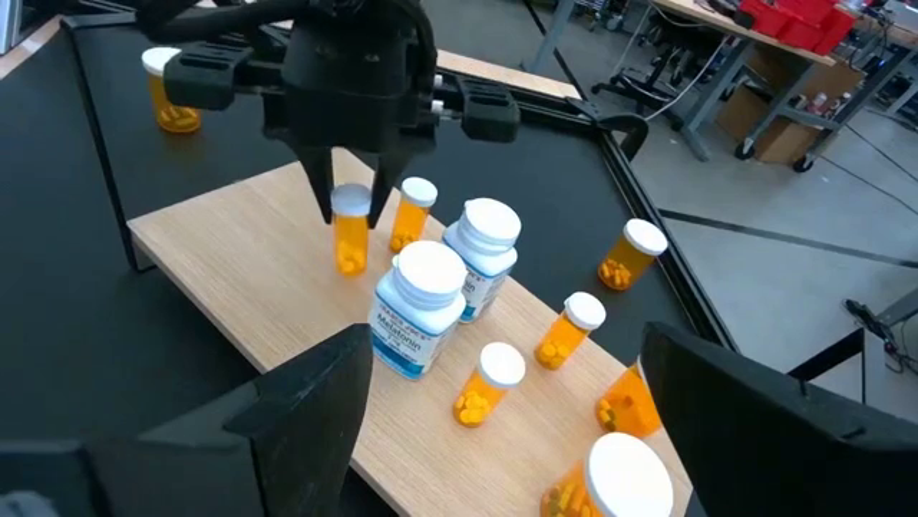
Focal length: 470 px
1. First claim: the small orange bottle @ (641, 244) is closer to the camera than the white cap @ (628, 486). Second claim: the white cap @ (628, 486) is closer to the camera than the small orange bottle @ (641, 244). Which should be rejected, the second claim or the first claim?
the first claim
2. What sign is the small orange bottle @ (641, 244)'s horizontal offset from centre if rightward counts as positive, negative or positive?
positive
3. Which way should I push the white cap @ (628, 486) to get it closer to the white bottle @ (419, 302): right or left, from the camera's view?
left
4. After rotating the image 360 degrees, is the white cap @ (628, 486) on the right or left of the white bottle @ (419, 302)?
right
5. Pushed sideways the short way to the frame's border, which border does the small orange bottle @ (641, 244) hit, left or right?
right
